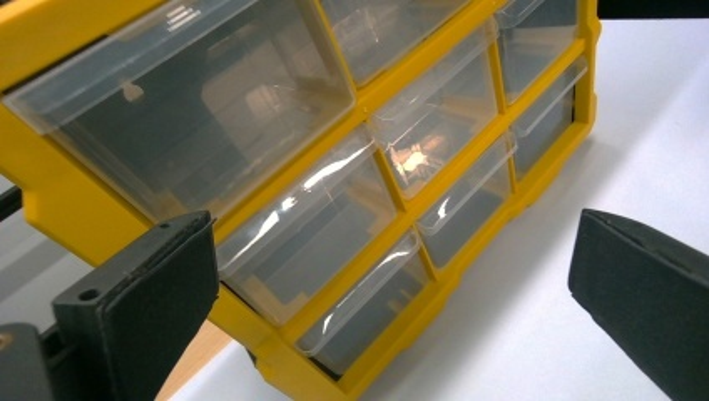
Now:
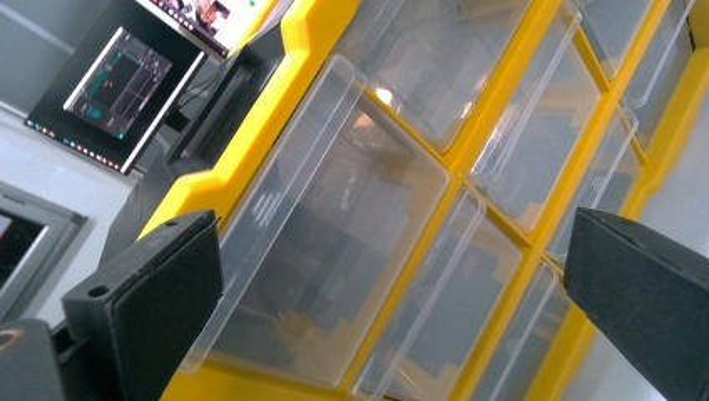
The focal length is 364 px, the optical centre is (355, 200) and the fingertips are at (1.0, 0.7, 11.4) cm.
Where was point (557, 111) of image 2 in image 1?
[462, 118]
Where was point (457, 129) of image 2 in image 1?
[375, 73]
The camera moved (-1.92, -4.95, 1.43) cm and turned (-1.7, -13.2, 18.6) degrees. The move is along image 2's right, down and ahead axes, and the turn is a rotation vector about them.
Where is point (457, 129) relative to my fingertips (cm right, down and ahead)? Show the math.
Same point in image 1: (375, 73)
Lens distortion: small
Without the rotation = (375, 73) rotated by (1.7, 13.2, -18.6) degrees = (415, 44)
Shift in y = 44 − 129 = -85 px
Pixels from centre = 44 − 200 = -156 px
Depth = (focal length × move down − pixels from centre × move ahead) / shift = (364 × (-4.95) − (-156) × 1.43) / (-85) = (-1801.8 − (-223.08)) / (-85) = -1578.72 / (-85) = 18.6 cm
Right of the camera = (x − centre x) × depth / focal length = (457 − 355) × 18.6 / 364 = 5.2 cm
Down from the camera = (y − centre y) × depth / focal length = (129 − 200) × 18.6 / 364 = -3.6 cm
Offset = (right, down, depth) − fingertips = (5.2, -3.6, 18.6) − (1.0, 0.7, 11.4) = (4.2, -4.3, 7.2) cm
Would closing now pinch that exact spot? no
